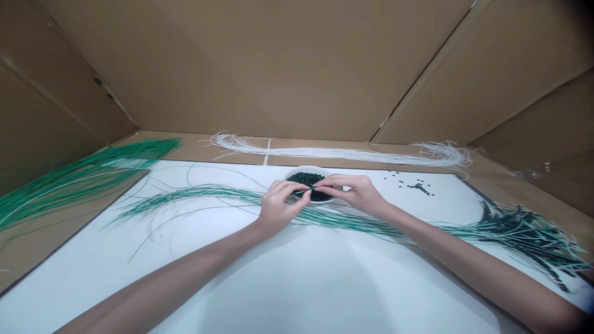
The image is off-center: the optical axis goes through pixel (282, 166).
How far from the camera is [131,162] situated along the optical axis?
0.345m

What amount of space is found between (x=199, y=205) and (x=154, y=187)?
0.119 m

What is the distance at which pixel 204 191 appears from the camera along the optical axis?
29.8cm

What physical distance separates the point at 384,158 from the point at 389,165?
0.030m

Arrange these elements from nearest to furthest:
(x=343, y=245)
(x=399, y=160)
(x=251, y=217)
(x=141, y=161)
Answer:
(x=343, y=245), (x=251, y=217), (x=141, y=161), (x=399, y=160)

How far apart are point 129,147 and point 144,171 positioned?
123 mm

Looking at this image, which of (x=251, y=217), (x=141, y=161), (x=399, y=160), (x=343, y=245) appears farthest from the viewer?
(x=399, y=160)

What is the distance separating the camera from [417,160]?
410 mm

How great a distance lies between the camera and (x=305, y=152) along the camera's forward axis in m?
0.418

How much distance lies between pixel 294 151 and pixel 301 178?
14.6 cm

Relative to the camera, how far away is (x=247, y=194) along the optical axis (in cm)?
30.3

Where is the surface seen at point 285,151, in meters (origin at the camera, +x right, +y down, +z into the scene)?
(0.010, -0.058, 0.420)

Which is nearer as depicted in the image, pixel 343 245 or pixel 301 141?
pixel 343 245

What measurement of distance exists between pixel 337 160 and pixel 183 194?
1.205ft

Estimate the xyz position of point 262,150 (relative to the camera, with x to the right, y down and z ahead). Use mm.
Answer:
(-53, -60, 417)

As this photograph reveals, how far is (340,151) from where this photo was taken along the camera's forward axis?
0.423 metres

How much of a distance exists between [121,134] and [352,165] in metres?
0.672

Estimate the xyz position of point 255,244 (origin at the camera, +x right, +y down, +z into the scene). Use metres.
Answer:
(-0.038, 0.149, 0.211)

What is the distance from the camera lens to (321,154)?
15.99 inches

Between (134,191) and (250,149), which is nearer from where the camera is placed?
(134,191)

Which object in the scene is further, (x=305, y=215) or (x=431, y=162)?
(x=431, y=162)

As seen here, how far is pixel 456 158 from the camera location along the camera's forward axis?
0.419 m

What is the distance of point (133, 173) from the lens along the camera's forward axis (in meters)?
0.326
